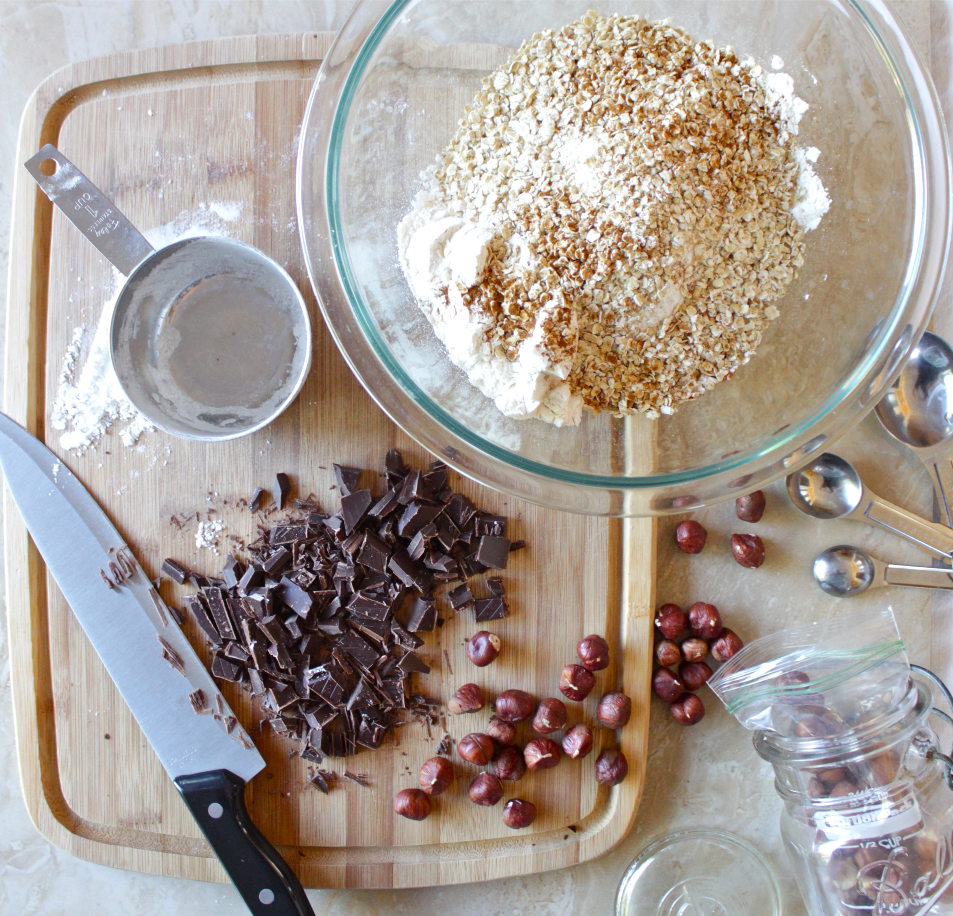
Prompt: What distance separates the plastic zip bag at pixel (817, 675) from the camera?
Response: Approx. 0.472 meters.

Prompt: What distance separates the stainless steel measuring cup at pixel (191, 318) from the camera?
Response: Approx. 0.489 meters.

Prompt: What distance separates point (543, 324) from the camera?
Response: Approx. 0.412 meters.

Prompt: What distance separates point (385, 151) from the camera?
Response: Approx. 0.450 meters.

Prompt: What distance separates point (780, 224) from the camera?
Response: Approx. 0.430 meters.

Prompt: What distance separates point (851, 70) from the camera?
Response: Approx. 0.437 meters.

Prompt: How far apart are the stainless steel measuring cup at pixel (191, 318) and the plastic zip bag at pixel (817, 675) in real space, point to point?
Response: Approx. 0.295 meters.

